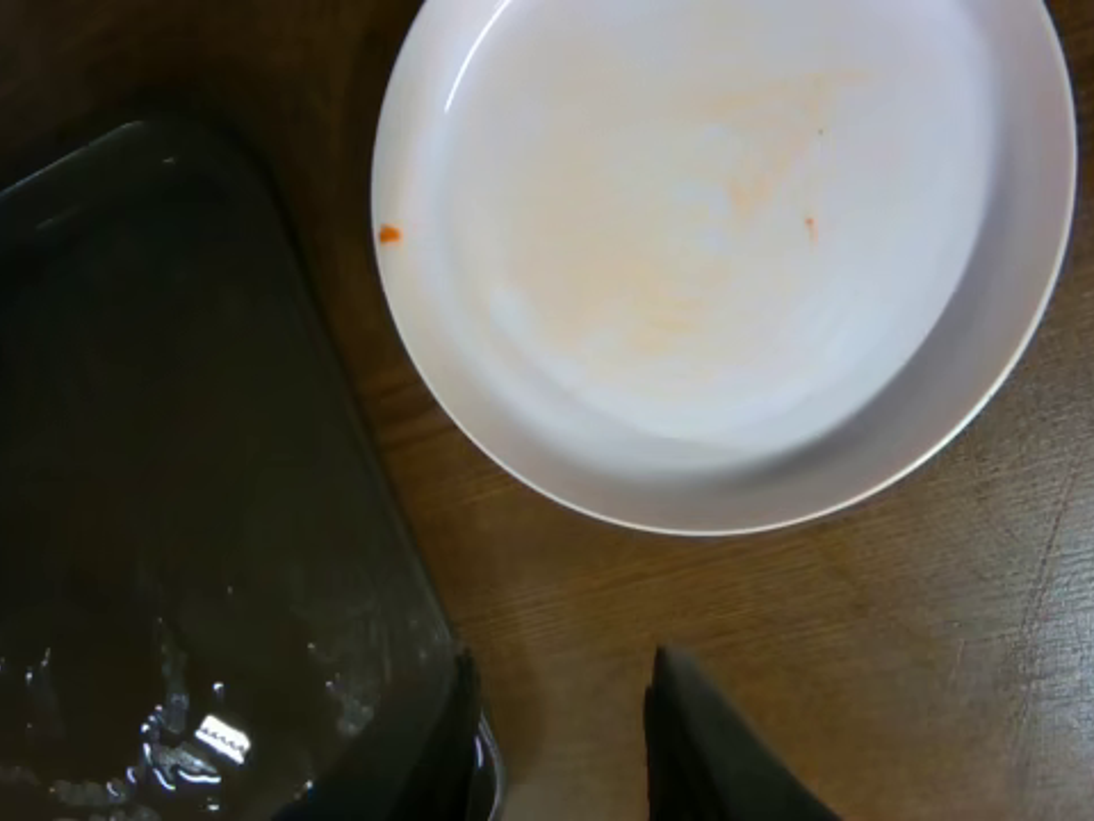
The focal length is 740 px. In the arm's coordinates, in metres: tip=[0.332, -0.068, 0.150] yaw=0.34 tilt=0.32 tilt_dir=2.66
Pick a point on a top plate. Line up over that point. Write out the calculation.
Top plate: pixel (721, 252)
Spot straight below the gripper: (661, 426)
Error right in the image ≈ 0.017 m
Error up in the image ≈ 0.056 m
Image right, in the arm's axes = (cos(yaw), sin(yaw)) = (cos(0.34), sin(0.34)) = (0.943, 0.333)
Image up, in the arm's axes = (-sin(yaw), cos(yaw)) = (-0.333, 0.943)
Move = error right × image right + error up × image up = 0.017 × (0.943, 0.333) + 0.056 × (-0.333, 0.943) = (-0.003, 0.058) m
Target = tip + move = (0.332, -0.068) + (-0.003, 0.058) = (0.329, -0.010) m
Length of the move = √((-0.003)² + 0.058²) = 0.058 m
Lined up before the move (within 0.02 m)? 0.058 ≥ 0.02, so no
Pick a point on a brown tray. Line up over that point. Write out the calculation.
Brown tray: pixel (62, 457)
Spot straight below the gripper: (661, 426)
Error right in the image ≈ -0.248 m
Error up in the image ≈ -0.028 m
Image right, in the arm's axes = (cos(yaw), sin(yaw)) = (cos(0.34), sin(0.34)) = (0.943, 0.333)
Image up, in the arm's axes = (-sin(yaw), cos(yaw)) = (-0.333, 0.943)
Move = error right × image right + error up × image up = -0.248 × (0.943, 0.333) + (-0.028) × (-0.333, 0.943) = (-0.225, -0.109) m
Target = tip + move = (0.332, -0.068) + (-0.225, -0.109) = (0.107, -0.177) m
Length of the move = √((-0.225)² + (-0.109)²) = 0.250 m
Lined up before the move (within 0.02 m)? 0.250 ≥ 0.02, so no
